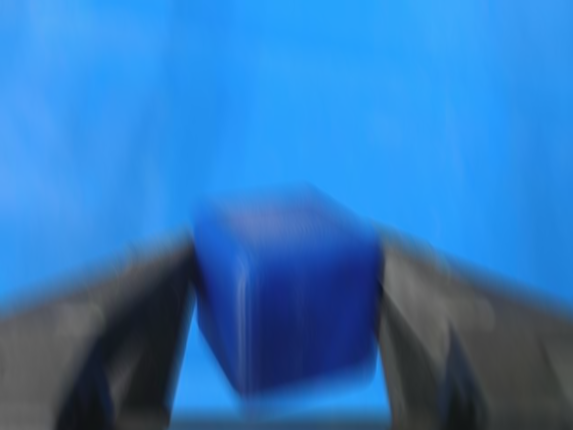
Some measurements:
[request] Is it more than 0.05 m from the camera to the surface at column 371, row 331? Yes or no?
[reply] yes
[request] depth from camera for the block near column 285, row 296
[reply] about 0.124 m
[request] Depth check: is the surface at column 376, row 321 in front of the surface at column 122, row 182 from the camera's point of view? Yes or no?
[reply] yes
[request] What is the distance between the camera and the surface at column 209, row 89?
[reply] about 0.479 m
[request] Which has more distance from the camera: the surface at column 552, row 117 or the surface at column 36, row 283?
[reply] the surface at column 552, row 117
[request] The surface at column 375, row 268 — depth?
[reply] about 0.126 m
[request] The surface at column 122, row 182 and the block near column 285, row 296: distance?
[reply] about 0.338 m
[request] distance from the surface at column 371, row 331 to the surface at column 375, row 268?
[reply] about 0.015 m
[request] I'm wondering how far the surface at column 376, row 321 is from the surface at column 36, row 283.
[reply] about 0.329 m
